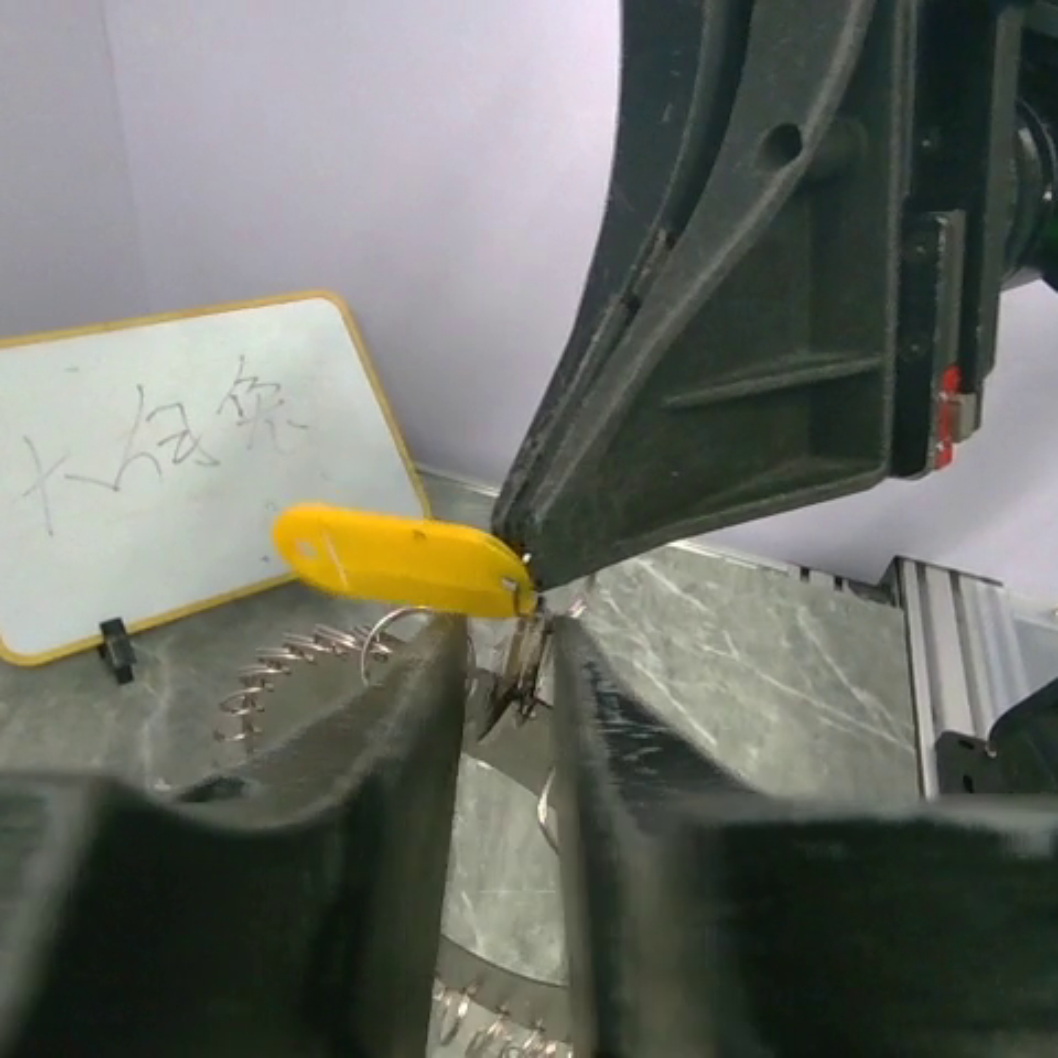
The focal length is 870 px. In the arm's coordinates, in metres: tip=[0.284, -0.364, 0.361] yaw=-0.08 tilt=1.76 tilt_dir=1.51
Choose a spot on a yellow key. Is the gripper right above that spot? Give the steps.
Yellow key: pixel (446, 567)
Spot straight below the gripper: (551, 643)
Error right in the picture ~ -0.019 m
Error up in the picture ~ 0.002 m
Picture right, in the arm's axes = (cos(yaw), sin(yaw)) = (cos(-0.08), sin(-0.08)) = (0.997, -0.080)
Picture up, in the arm's axes = (-sin(yaw), cos(yaw)) = (0.080, 0.997)
Move = error right * picture right + error up * picture up = -0.019 * (0.997, -0.080) + 0.002 * (0.080, 0.997) = (-0.019, 0.004) m
New position = tip + move = (0.284, -0.364) + (-0.019, 0.004) = (0.265, -0.360) m
Length of the move = sqrt((-0.019)**2 + 0.004**2) = 0.019 m
Lined up (within 0.02 m)? 0.019 < 0.02, so yes
